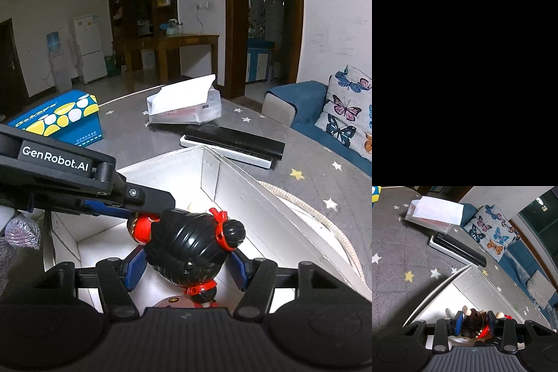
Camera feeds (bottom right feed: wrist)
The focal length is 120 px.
Report the depth value at the white box seen at (436, 291). A rough figure will do. Reply in plain English.
Answer: Somewhere near 142 mm.
I want to know how far the grey star-patterned cloth seen at (386, 262) is from the camera. A rough figure will do. Reply in plain English.
Answer: Roughly 186 mm.
Give me the range from the camera to pixel (450, 187). A rough figure will do. Reply in plain English.
Answer: About 2646 mm from the camera.
Can you tell how far pixel (546, 202) is from the camera? A rough figure will do. Reply in plain English.
Answer: Maybe 1642 mm.
Any idea how far pixel (539, 328) is from the grey star-patterned cloth seen at (386, 262)? A rough figure will do. Reply in plain English.
Answer: That's roughly 243 mm.
Pixel (421, 259) is how far from the camera? A rough figure will do. Reply in plain English.
Answer: Pixel (421, 259) sits about 247 mm away.
So how far away from us is pixel (533, 313) in this picture? A rough figure will do. Reply in plain English.
Answer: I'd estimate 504 mm.
